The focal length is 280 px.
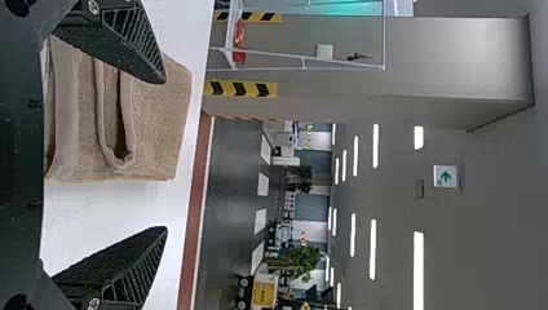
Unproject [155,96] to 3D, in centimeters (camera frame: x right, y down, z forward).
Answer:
(-17.5, -8.3, 40.0)

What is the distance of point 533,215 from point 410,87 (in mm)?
1248

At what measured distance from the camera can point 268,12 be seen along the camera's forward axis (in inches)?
92.06

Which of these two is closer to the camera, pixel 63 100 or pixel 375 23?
pixel 63 100

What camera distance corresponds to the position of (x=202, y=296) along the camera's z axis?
3226 millimetres

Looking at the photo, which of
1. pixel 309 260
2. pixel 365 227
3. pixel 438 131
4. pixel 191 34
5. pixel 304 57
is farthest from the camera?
pixel 309 260

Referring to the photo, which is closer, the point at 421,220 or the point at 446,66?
the point at 446,66

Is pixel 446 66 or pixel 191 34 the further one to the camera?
pixel 446 66

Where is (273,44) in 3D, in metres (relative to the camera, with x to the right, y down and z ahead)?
(-0.039, -0.891, 2.282)

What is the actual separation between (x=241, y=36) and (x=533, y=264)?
2.629 metres

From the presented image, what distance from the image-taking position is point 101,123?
286mm

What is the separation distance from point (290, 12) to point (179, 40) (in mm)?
2067

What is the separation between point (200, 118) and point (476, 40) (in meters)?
2.458

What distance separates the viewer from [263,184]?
7.265 metres

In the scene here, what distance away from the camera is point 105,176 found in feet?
1.018

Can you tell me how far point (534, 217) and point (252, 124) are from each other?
4410mm

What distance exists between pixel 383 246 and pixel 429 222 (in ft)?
6.998

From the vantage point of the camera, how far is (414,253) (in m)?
3.866

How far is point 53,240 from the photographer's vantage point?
0.281 metres

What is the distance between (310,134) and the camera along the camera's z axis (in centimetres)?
1129.6

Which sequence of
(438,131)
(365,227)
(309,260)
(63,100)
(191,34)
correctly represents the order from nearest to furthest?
(63,100) → (191,34) → (438,131) → (365,227) → (309,260)

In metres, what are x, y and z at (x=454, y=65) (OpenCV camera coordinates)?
(1.333, -0.672, 2.107)

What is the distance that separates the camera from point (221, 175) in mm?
3723
